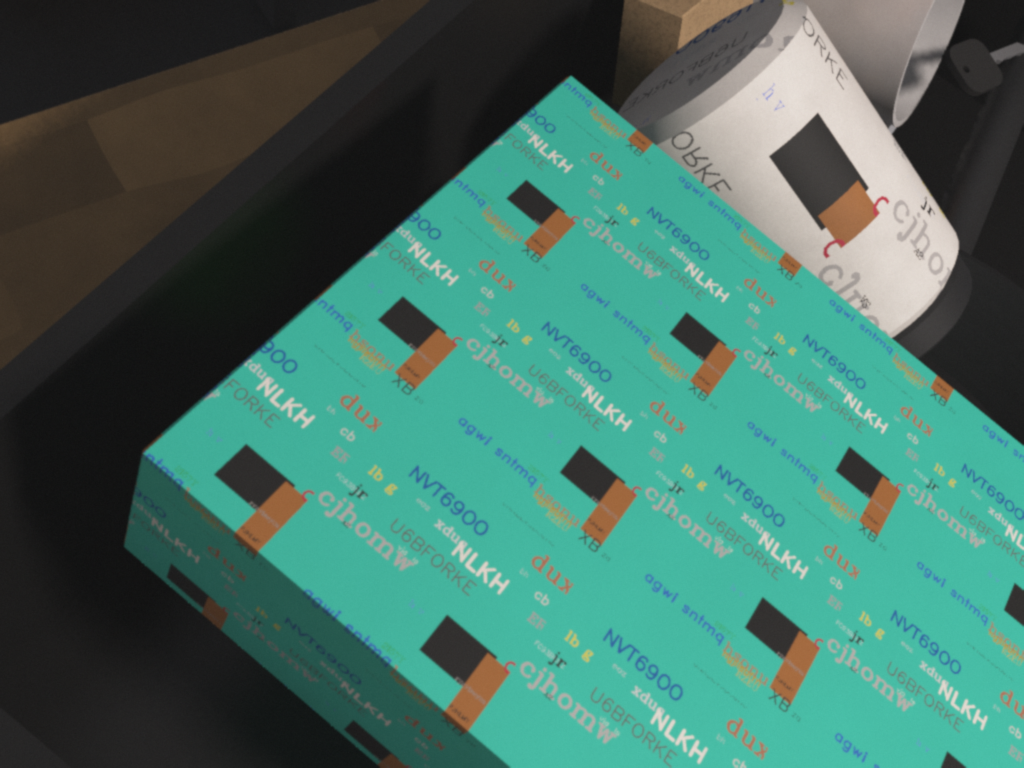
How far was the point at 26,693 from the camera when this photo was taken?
43.7 cm

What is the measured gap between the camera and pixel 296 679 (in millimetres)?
295

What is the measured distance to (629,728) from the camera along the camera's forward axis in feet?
0.88

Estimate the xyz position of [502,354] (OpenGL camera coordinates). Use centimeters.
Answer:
(-0.3, 0.8, -30.5)

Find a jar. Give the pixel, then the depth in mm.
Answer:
[808,165], 404 mm

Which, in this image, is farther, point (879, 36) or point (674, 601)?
point (879, 36)

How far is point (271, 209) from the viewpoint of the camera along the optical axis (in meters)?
0.38

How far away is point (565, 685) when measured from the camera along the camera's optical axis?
0.873 ft

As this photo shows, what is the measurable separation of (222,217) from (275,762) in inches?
8.59

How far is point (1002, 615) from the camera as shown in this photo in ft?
1.06

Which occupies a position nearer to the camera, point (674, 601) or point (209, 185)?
point (674, 601)

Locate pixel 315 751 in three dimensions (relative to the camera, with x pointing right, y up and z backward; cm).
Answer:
(-7.7, -14.4, -44.8)

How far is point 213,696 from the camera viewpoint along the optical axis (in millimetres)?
450

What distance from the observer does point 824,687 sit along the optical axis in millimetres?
291

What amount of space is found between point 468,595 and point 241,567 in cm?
5.3

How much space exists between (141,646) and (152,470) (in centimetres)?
22.0

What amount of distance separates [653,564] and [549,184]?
4.69 inches

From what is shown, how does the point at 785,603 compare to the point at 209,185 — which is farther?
the point at 209,185
